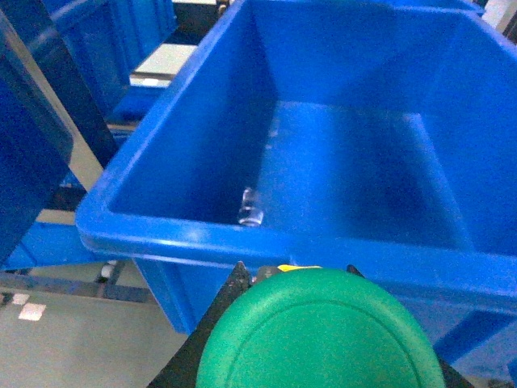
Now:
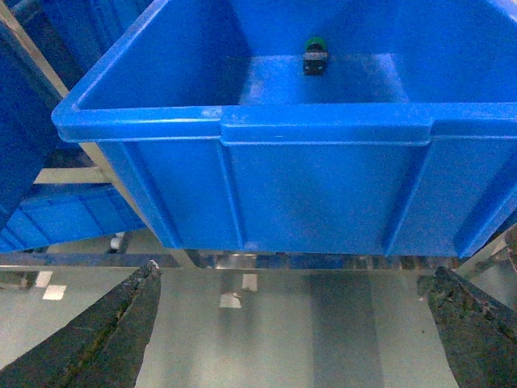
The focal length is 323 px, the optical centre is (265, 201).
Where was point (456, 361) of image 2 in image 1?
on the gripper
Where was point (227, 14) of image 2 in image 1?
[258, 56]
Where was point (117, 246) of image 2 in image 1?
[108, 275]
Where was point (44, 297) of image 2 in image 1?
[21, 316]
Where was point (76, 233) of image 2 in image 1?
[65, 257]
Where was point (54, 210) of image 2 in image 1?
[45, 233]
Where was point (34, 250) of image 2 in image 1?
[17, 271]
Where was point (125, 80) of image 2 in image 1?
[160, 155]
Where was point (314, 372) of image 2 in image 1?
out of view
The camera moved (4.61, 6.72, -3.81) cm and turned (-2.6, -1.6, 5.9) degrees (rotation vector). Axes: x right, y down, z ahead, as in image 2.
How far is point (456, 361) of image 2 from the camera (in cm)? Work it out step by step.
Match in image 1: it moves with the camera, so can't triangulate
Depth by eye ≈ 8.7 cm
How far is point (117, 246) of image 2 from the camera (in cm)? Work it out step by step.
Match in image 1: (108, 275)
Lens distortion: small
With the camera's turn undone = (108, 275) rotated by (2.6, 1.6, -5.9) degrees = (128, 274)
Parallax in y = 274 - 246 = 28 px
Pixels from centre = 274 - 201 = 73 px
Depth = (focal length · move down - pixels from centre · move ahead) / parallax = (323 · 6.72 - 73 · (-3.81)) / 28 = (2170.56 - (-278.13)) / 28 = 2448.69 / 28 = 87.5 cm
